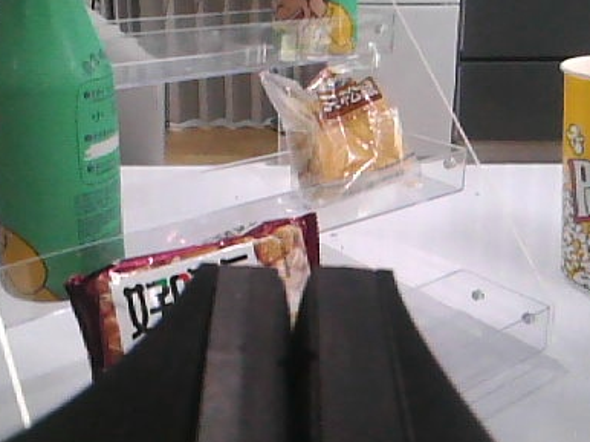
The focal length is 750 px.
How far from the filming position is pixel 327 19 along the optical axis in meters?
0.530

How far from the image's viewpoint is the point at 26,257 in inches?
14.85

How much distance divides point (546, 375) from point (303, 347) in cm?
45.4

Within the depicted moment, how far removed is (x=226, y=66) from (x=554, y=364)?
0.299 metres

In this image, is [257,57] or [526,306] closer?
[257,57]

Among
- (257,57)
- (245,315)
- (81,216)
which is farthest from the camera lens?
(257,57)

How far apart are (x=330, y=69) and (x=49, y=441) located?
1.542ft

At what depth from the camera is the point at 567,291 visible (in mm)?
622

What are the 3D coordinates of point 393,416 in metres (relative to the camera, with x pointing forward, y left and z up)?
(0.081, -0.010, -0.020)

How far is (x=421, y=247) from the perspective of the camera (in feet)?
2.326

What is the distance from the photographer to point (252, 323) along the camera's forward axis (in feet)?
0.330

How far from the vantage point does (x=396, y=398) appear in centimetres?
8.4

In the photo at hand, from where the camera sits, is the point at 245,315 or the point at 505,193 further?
the point at 505,193

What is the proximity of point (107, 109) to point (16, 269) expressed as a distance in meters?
0.092

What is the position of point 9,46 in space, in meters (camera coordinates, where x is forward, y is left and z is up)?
(0.347, 0.134, 0.082)

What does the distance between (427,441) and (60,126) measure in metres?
0.314

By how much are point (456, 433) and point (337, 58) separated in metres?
0.485

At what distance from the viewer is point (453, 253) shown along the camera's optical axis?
69.7 cm

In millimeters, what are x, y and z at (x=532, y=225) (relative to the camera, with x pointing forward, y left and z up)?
(757, -238, -4)

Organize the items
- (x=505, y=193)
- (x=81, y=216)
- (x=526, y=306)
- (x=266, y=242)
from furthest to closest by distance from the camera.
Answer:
(x=505, y=193) > (x=526, y=306) > (x=266, y=242) > (x=81, y=216)

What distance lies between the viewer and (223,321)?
99 millimetres

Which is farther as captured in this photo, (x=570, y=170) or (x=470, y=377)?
(x=570, y=170)

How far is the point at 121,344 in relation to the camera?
357mm
